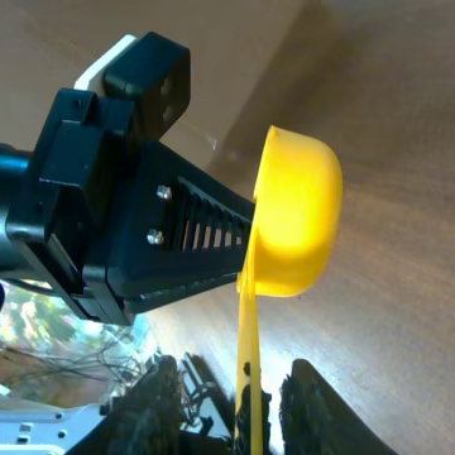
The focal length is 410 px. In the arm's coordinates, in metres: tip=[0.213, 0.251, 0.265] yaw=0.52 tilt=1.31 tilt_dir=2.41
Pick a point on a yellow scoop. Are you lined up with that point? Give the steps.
Yellow scoop: pixel (295, 272)
Where the gripper would land if it went straight down: right of the image
Offset right in the image ~ -0.012 m
Offset up in the image ~ 0.056 m
Image right, in the arm's axes = (cos(yaw), sin(yaw)) = (cos(0.52), sin(0.52)) = (0.868, 0.497)
Image up, in the arm's axes = (-sin(yaw), cos(yaw)) = (-0.497, 0.868)
Move = offset right * image right + offset up * image up = -0.012 * (0.868, 0.497) + 0.056 * (-0.497, 0.868) = (-0.038, 0.043) m
Target = tip + move = (0.213, 0.251) + (-0.038, 0.043) = (0.175, 0.294) m
Distance to move = sqrt((-0.038)**2 + 0.043**2) = 0.057 m
Lined up (within 0.02 m)? 0.057 >= 0.02, so no
